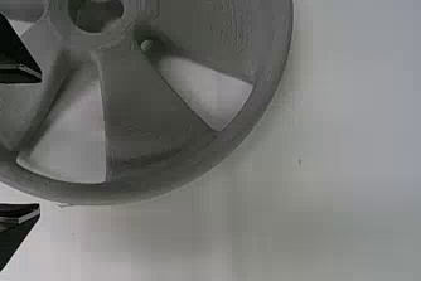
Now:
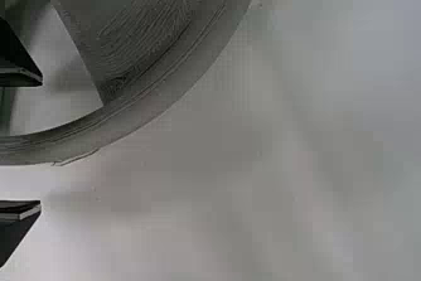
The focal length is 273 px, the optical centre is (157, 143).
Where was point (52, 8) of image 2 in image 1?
[98, 86]
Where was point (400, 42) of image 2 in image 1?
[314, 214]
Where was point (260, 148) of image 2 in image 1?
[200, 245]
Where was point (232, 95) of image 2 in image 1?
[196, 201]
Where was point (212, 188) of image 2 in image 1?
[156, 260]
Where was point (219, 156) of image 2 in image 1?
[171, 240]
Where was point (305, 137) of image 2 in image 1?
[232, 251]
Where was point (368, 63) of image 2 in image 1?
[291, 219]
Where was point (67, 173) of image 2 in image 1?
[58, 205]
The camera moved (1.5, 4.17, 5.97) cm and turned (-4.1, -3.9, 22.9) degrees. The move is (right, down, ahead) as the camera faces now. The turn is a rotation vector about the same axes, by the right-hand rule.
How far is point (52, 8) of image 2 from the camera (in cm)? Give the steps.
In image 1: (98, 86)
Lens distortion: small
Corrected for the turn = (98, 86) rotated by (4.1, 3.9, -22.9) degrees = (95, 91)
Disparity in y = 91 - 8 = 83 px
Pixels from centre = 91 - 143 = -52 px
Depth = (focal length * move down - pixels from centre * move ahead) / disparity = (273 * 4.17 - (-52) * 5.97) / 83 = (1138.41 - (-310.44)) / 83 = 1448.85 / 83 = 17.5 cm
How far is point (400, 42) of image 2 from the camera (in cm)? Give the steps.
In image 1: (314, 214)
Lens distortion: small
Corrected for the turn = (314, 214) rotated by (4.1, 3.9, -22.9) degrees = (350, 124)
Disparity in y = 124 - 42 = 82 px
Pixels from centre = 124 - 143 = -19 px
Depth = (focal length * move down - pixels from centre * move ahead) / disparity = (273 * 4.17 - (-19) * 5.97) / 82 = (1138.41 - (-113.43)) / 82 = 1251.84 / 82 = 15.3 cm
